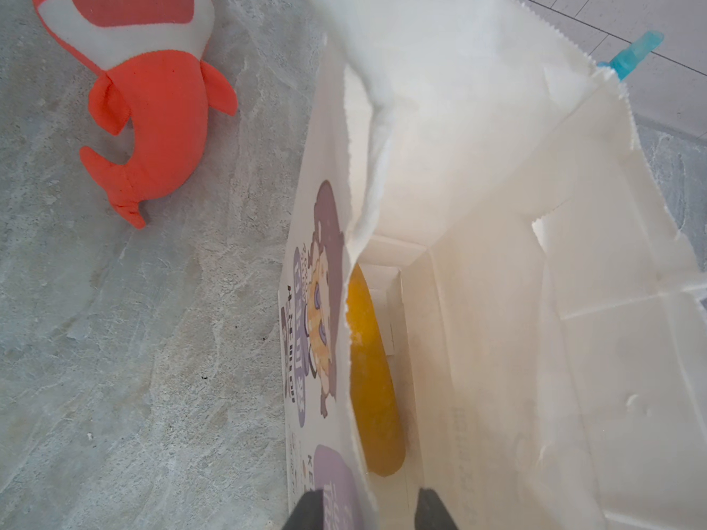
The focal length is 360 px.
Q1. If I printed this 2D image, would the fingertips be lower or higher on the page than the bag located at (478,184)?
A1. lower

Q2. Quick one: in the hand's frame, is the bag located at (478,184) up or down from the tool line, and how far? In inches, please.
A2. 2.1 up

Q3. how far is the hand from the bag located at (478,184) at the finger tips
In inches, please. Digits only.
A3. 6.3

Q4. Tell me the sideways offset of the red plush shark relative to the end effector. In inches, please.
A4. 6.9 left

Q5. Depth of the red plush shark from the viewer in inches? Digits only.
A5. 10.5

